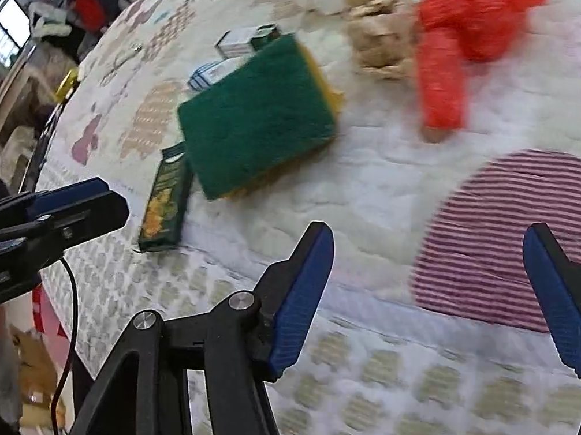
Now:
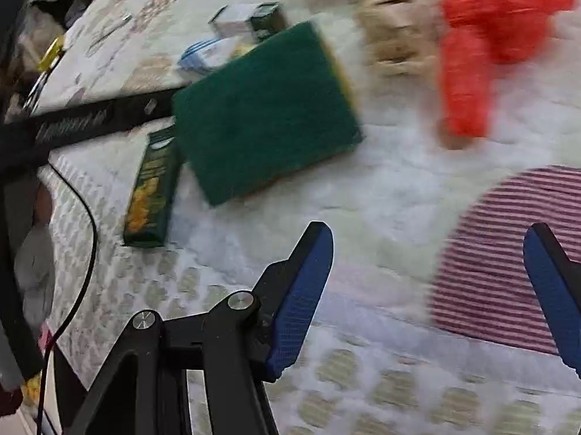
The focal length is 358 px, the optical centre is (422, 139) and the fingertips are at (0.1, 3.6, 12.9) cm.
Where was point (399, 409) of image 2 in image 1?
[386, 388]
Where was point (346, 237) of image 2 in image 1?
[338, 229]
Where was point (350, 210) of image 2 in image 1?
[341, 204]
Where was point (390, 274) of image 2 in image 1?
[376, 259]
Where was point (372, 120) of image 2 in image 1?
[360, 123]
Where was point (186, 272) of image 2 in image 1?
[196, 271]
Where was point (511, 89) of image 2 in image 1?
[486, 82]
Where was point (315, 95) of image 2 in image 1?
[296, 95]
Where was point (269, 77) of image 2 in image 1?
[255, 82]
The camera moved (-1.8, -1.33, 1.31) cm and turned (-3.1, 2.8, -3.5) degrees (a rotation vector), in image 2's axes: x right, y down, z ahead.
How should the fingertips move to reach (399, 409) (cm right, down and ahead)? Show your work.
In image 1: (386, 388)
Lens distortion: too large to triangulate
Estimated depth ~ 11.5 cm
Right of the camera ~ -1.0 cm
Down from the camera ~ 11.0 cm
From the fingertips = (right, down, depth) - fingertips = (-1.0, 11.0, 11.5) - (0.1, 3.6, 12.9) = (-1.1, 7.4, -1.4) cm
Would closing now pinch that exact spot? no
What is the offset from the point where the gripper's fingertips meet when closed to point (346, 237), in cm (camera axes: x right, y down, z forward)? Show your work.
In image 1: (338, 229)
Lens distortion: small
With the camera's turn undone = (338, 229) rotated by (3.1, -2.8, 3.5) degrees = (316, 204)
Parallax in y = 204 - 237 = -33 px
Pixels from centre = 204 - 139 = 65 px
Depth = (focal length * move down - pixels from centre * move ahead) / parallax = (358 * (-1.33) - 65 * 1.31) / (-33) = (-476.14 - 85.15) / (-33) = -561.29 / (-33) = 17.0 cm
Right of the camera ~ -3.8 cm
Down from the camera ~ 4.8 cm
From the fingertips = (right, down, depth) - fingertips = (-3.8, 4.8, 17.0) - (0.1, 3.6, 12.9) = (-3.9, 1.2, 4.1) cm
Would closing now pinch that exact spot? no
